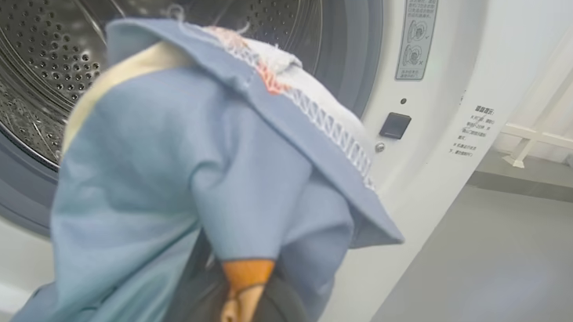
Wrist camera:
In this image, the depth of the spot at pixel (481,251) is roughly 112.2 centimeters.
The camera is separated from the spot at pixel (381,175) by 35.9 centimeters.
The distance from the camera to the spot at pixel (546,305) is 101.9 centimeters.
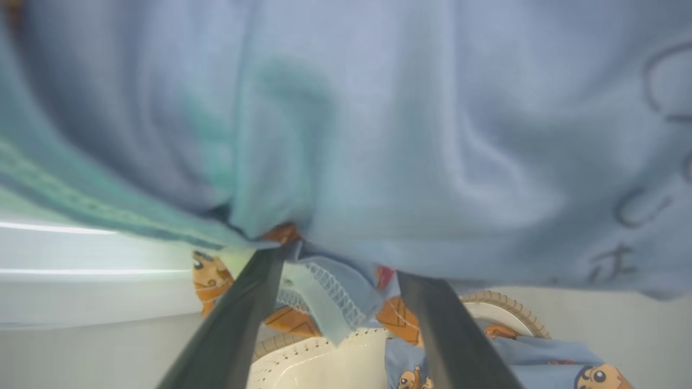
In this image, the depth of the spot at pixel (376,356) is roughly 30.3 centimeters.
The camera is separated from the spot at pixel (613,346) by 35.4 centimeters.
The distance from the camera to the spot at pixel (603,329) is 36.3 centimeters.
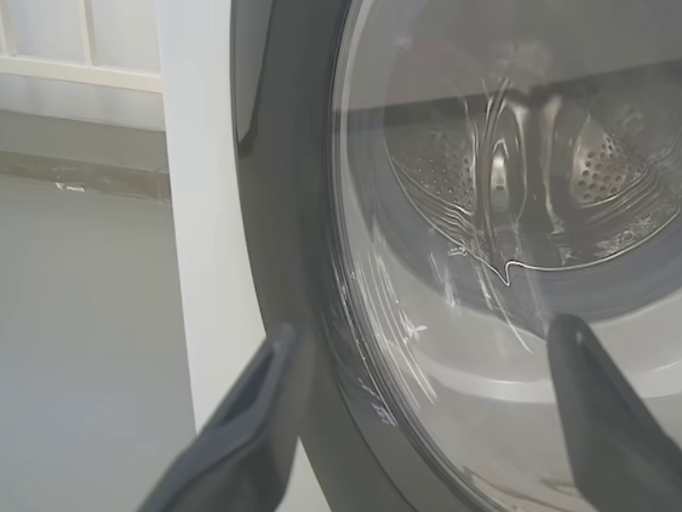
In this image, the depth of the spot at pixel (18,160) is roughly 140.7 centimeters.
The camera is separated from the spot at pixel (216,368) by 55.9 centimeters.
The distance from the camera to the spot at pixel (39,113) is 153.8 centimeters.
